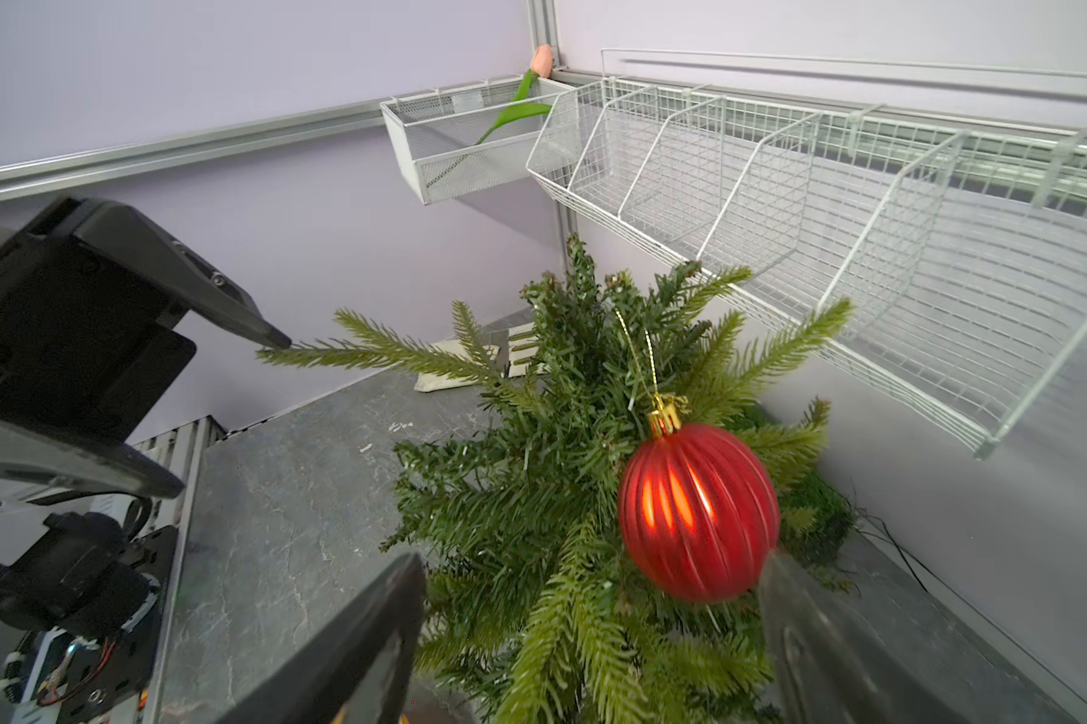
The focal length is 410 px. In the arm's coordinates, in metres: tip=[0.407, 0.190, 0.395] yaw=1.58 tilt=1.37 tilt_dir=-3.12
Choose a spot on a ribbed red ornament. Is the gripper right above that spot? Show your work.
Ribbed red ornament: at (697, 496)
Going straight down, the gripper lands at: (609, 700)
Error right in the picture ≈ 0.033 m
Error up in the picture ≈ 0.033 m
Picture right, in the arm's axes = (cos(yaw), sin(yaw)) = (cos(1.58), sin(1.58)) = (-0.009, 1.000)
Picture up, in the arm's axes = (-sin(yaw), cos(yaw)) = (-1.000, -0.009)
Move = error right × picture right + error up × picture up = 0.033 × (-0.009, 1.000) + 0.033 × (-1.000, -0.009) = (-0.033, 0.033) m
Goal = tip + move = (0.407, 0.190) + (-0.033, 0.033) = (0.374, 0.223) m
Length of the move = √((-0.033)² + 0.033²) = 0.047 m
Lined up (within 0.02 m)? 0.047 ≥ 0.02, so no
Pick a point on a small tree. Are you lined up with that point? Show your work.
Small tree: at (555, 634)
Going straight down, the gripper lands at: (609, 700)
Error right in the picture ≈ -0.023 m
Error up in the picture ≈ 0.025 m
Picture right, in the arm's axes = (cos(yaw), sin(yaw)) = (cos(1.58), sin(1.58)) = (-0.009, 1.000)
Picture up, in the arm's axes = (-sin(yaw), cos(yaw)) = (-1.000, -0.009)
Move = error right × picture right + error up × picture up = -0.023 × (-0.009, 1.000) + 0.025 × (-1.000, -0.009) = (-0.025, -0.023) m
Goal = tip + move = (0.407, 0.190) + (-0.025, -0.023) = (0.382, 0.167) m
Length of the move = √((-0.025)² + (-0.023)²) = 0.034 m
Lined up (within 0.02 m)? 0.034 ≥ 0.02, so no
